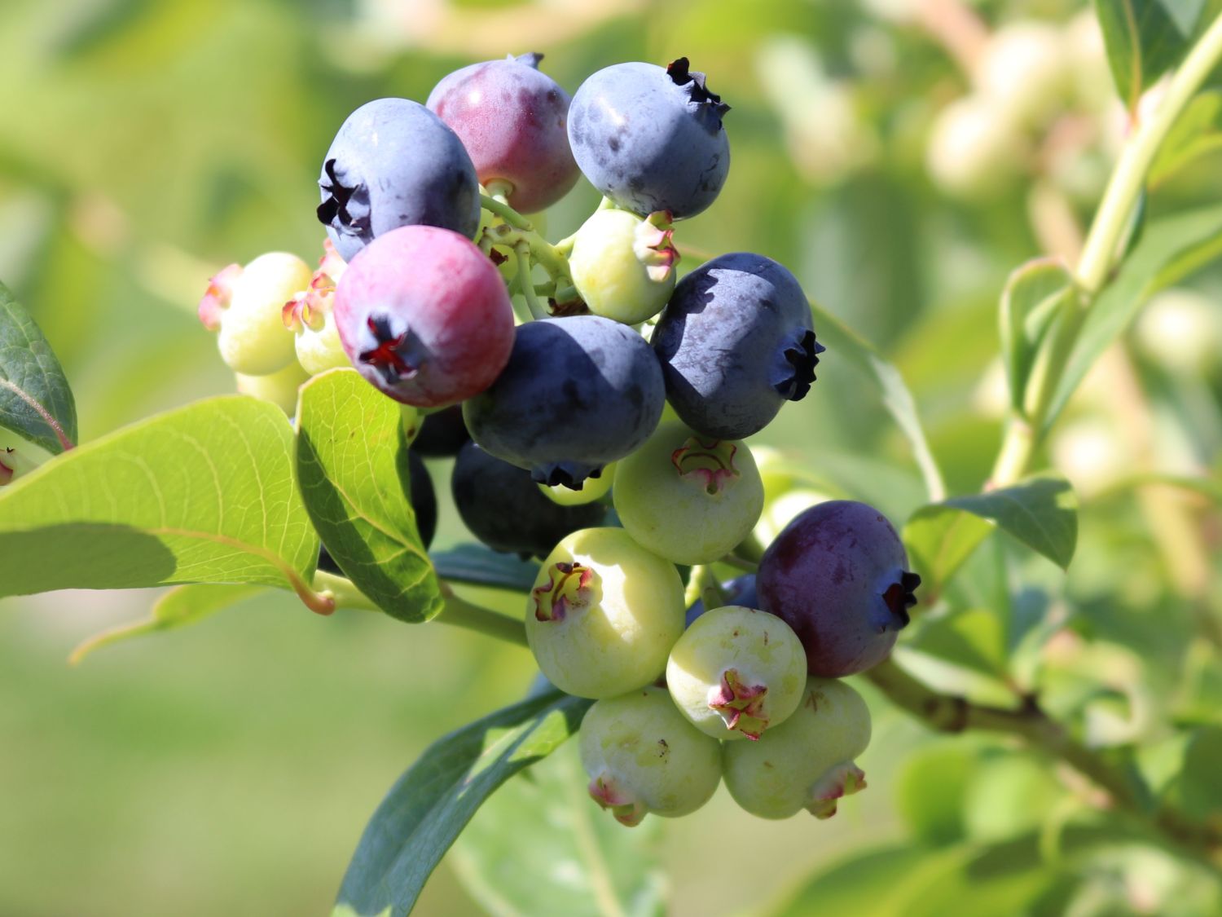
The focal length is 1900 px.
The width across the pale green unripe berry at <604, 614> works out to 14 millimetres.
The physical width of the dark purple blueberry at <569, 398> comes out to 15 millimetres.
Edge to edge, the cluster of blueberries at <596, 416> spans 42 millimetres.
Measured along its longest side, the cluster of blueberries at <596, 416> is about 66 millimetres.
